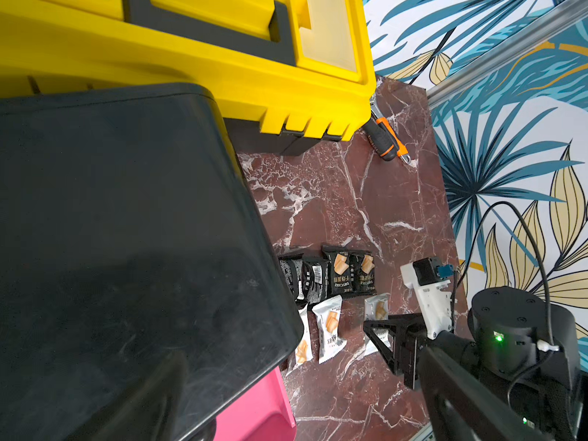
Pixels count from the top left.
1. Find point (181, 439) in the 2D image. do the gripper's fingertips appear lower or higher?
Higher.
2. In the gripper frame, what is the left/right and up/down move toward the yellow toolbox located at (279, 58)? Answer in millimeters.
Left by 19 millimeters / up by 108 millimeters.
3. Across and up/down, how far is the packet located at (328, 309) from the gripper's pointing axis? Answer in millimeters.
Right by 42 millimeters / down by 203 millimeters.
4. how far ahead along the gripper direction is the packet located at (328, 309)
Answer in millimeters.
222 millimeters.
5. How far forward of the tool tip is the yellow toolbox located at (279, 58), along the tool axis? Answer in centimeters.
19.0 centimeters.
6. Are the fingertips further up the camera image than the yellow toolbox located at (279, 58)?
No.
